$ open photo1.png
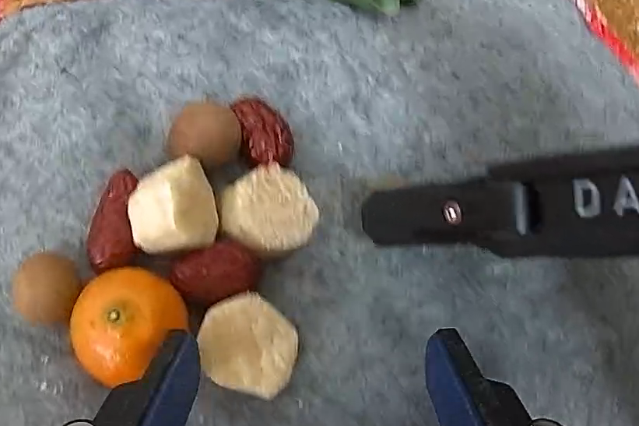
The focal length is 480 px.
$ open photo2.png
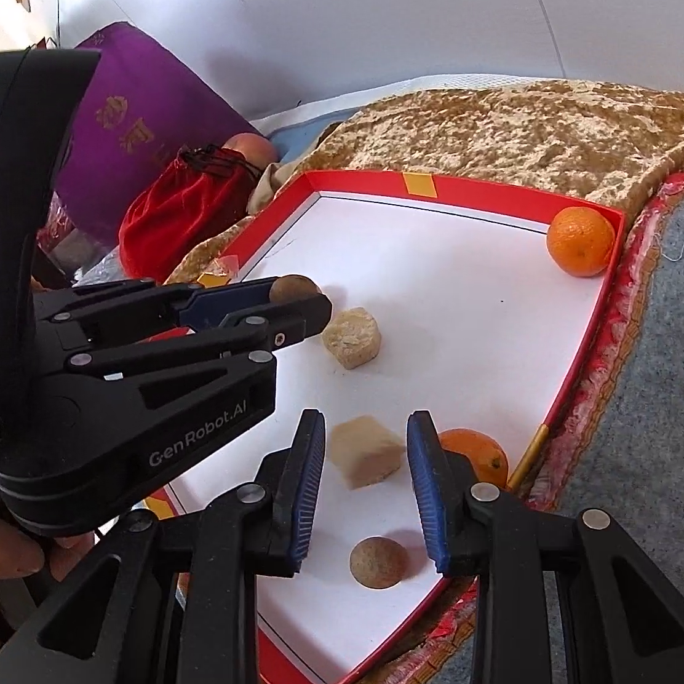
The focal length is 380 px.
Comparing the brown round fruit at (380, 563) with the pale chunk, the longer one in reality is the pale chunk.
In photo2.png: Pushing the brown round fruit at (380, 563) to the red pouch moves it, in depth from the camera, farther
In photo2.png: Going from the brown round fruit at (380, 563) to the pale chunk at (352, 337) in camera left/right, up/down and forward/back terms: 0.01 meters left, 0.08 meters up and 0.07 meters forward.
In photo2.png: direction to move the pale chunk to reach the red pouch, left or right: left
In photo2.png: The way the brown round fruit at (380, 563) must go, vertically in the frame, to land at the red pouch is up.
